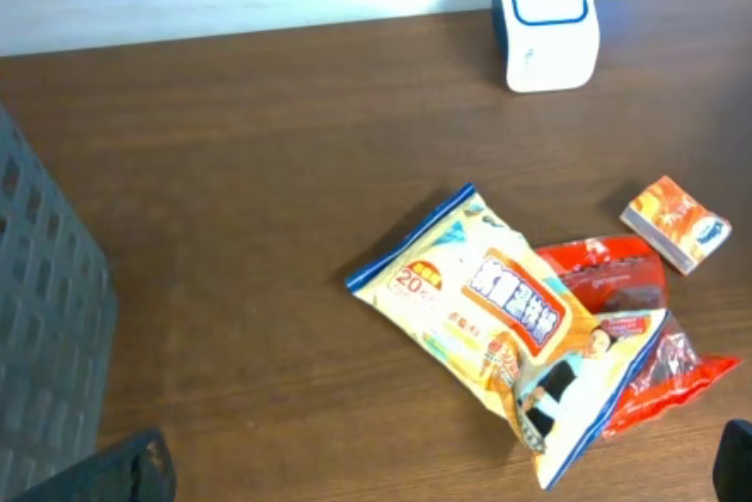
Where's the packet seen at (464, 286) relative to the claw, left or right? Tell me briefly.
Right.
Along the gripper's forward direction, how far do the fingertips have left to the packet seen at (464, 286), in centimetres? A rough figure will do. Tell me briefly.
Something like 28 cm.
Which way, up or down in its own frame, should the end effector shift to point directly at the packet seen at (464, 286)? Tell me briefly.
Go down.
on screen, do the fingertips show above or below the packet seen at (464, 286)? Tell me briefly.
In the shot, the fingertips are below the packet seen at (464, 286).
